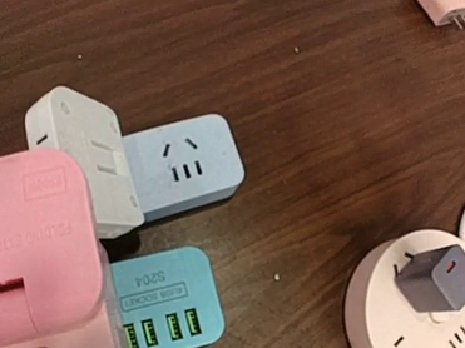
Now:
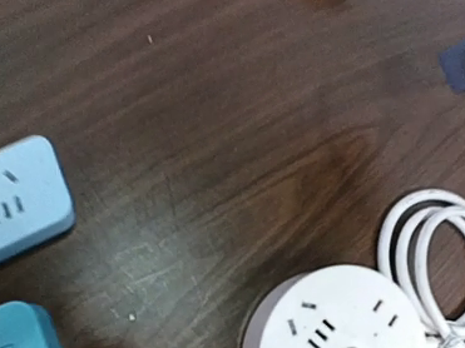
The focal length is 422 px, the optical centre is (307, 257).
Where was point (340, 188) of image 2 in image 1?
[445, 193]
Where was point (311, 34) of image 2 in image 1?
[424, 61]
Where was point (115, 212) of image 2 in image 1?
[269, 188]
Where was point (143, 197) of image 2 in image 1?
[292, 179]
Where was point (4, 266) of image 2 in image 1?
[166, 221]
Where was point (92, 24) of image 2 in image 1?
[246, 29]
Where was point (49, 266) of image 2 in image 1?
[208, 225]
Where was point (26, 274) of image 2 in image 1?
[187, 230]
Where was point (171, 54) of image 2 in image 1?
[314, 64]
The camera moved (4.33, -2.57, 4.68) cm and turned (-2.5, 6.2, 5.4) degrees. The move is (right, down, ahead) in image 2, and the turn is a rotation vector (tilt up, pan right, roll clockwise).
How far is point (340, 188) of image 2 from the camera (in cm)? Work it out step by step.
In image 1: (445, 193)
Lens distortion: too large to triangulate
Depth ≈ 25.8 cm
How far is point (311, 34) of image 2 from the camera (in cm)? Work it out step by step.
In image 1: (424, 61)
Lens distortion: too large to triangulate
Depth ≈ 27.0 cm
